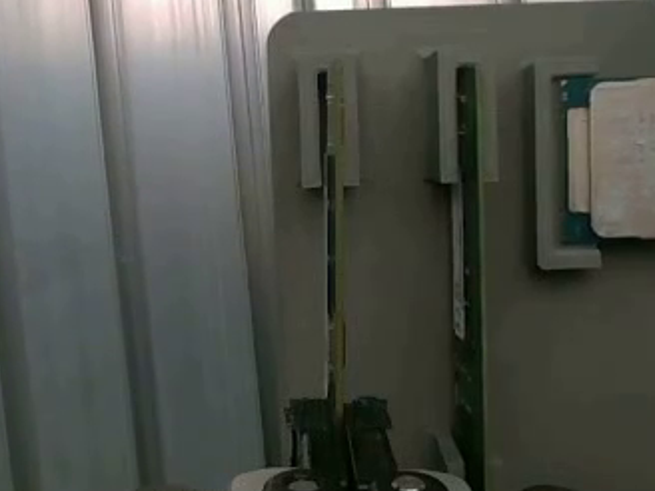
what depth is the grey holder located at x=614, y=370 at
[centimetres] Number only.
23.5
Estimate the camera's range to the spot at x=52, y=416. [centimetres] Number only.
24.3
I want to know how far the spot at x=382, y=290 is from the camera. [centimetres] Number only.
22.9
Estimate the distance that separates the spot at x=120, y=232 and the spot at x=94, y=156. [centimetres] Number only.
2.4
distance from camera to the spot at x=94, y=156 (centimetres)? Number only.
23.3
